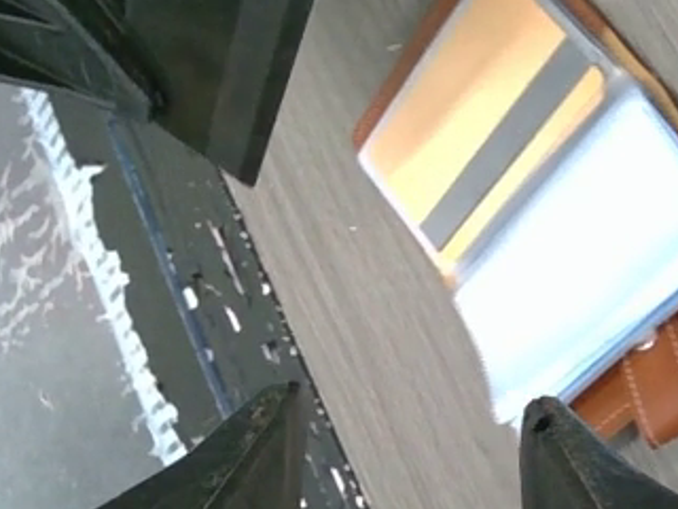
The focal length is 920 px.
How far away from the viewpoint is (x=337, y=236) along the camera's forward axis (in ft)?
1.226

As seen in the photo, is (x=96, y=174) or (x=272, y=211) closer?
(x=272, y=211)

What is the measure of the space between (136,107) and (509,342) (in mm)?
137

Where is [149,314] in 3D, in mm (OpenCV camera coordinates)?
(-94, 31, 472)

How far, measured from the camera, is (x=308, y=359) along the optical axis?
1.290ft

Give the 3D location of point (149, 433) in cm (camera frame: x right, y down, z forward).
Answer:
(-9.7, 9.4, 48.4)

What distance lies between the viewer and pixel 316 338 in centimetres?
38.7

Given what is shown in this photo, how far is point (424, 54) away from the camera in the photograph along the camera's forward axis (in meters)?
0.314

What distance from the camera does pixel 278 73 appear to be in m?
0.253

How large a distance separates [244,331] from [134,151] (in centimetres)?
11.8

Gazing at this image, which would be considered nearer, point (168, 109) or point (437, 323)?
point (168, 109)

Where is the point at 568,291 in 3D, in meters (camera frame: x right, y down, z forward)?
(0.071, 0.012, 0.276)

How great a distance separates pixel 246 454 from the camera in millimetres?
110

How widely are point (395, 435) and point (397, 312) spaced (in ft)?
0.161

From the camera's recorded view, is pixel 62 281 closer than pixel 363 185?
No

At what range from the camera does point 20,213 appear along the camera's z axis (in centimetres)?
56.7

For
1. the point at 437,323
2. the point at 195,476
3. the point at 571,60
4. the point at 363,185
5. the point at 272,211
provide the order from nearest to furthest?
the point at 195,476
the point at 571,60
the point at 437,323
the point at 363,185
the point at 272,211

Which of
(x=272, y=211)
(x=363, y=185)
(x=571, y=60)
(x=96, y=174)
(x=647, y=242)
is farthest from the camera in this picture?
(x=96, y=174)

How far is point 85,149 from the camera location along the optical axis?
1.656ft

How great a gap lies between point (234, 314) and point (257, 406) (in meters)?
0.296

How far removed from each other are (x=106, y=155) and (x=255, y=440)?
0.396 meters

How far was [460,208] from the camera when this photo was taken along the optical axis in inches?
12.14

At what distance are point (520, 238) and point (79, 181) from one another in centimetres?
29.8
